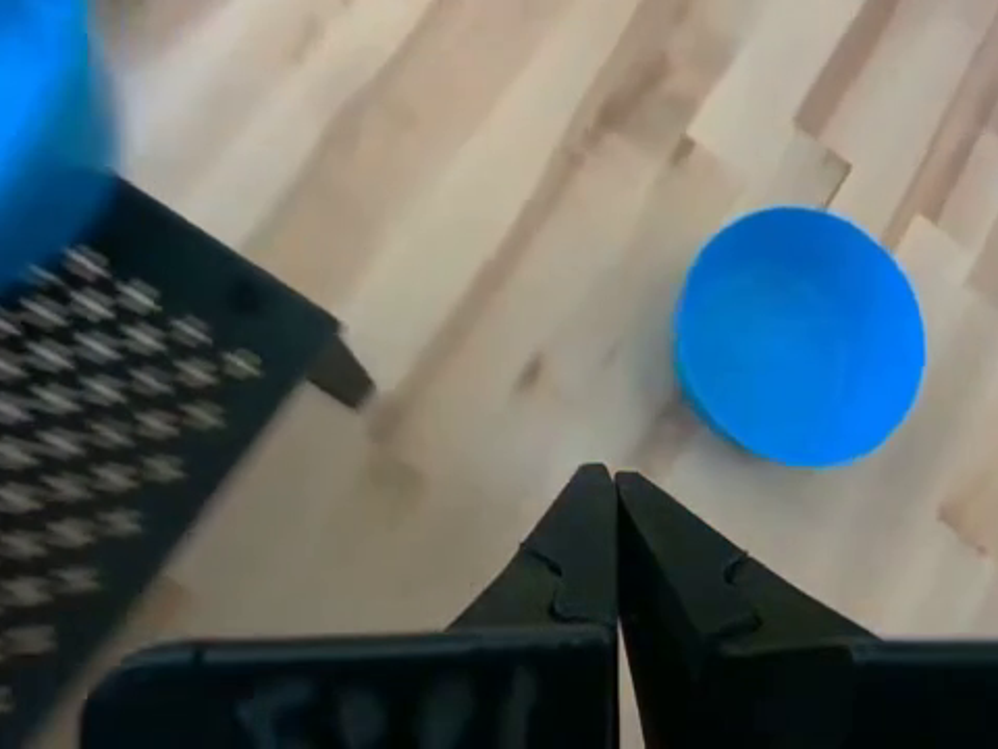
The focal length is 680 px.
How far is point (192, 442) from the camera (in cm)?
17.1
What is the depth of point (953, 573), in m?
0.343
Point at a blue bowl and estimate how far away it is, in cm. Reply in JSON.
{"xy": [799, 342], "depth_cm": 34.7}
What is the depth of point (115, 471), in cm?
16.7
